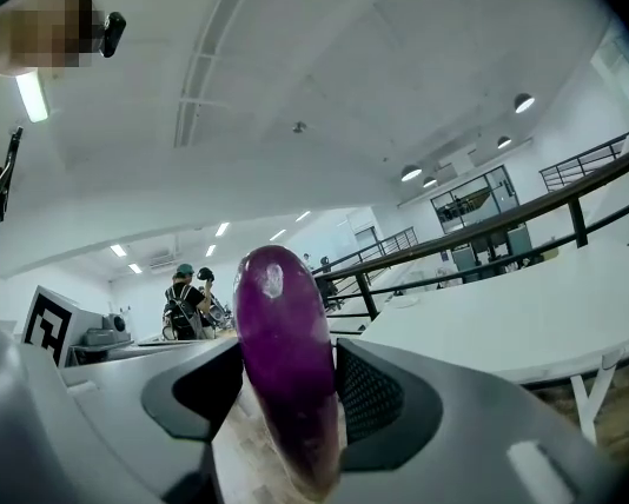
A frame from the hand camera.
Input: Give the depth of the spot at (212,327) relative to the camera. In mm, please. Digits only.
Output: 1626
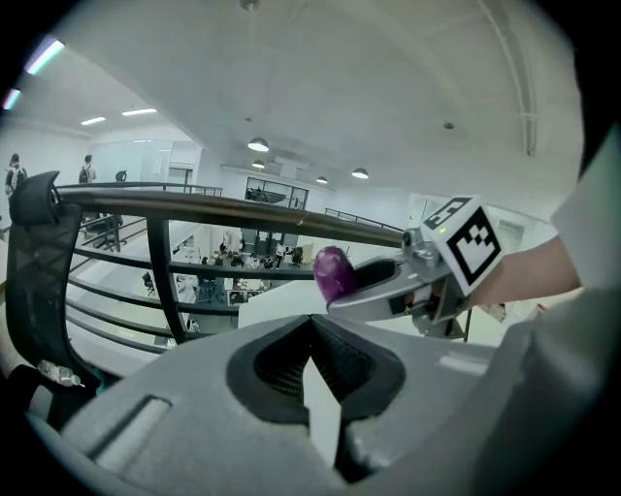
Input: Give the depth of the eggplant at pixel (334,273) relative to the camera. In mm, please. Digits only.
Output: 156
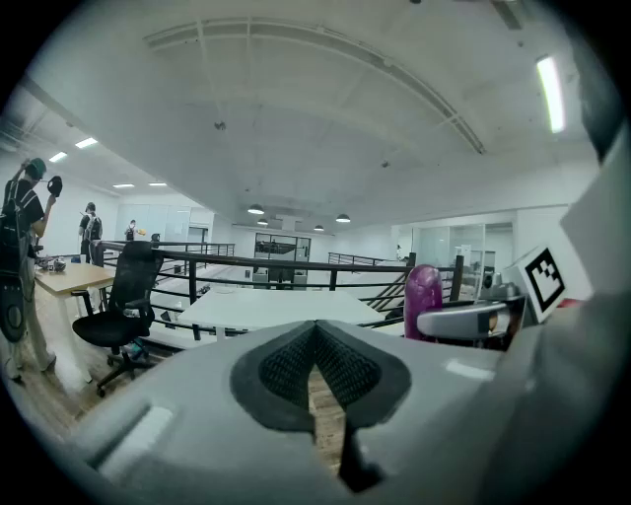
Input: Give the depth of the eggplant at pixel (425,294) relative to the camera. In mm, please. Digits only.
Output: 145
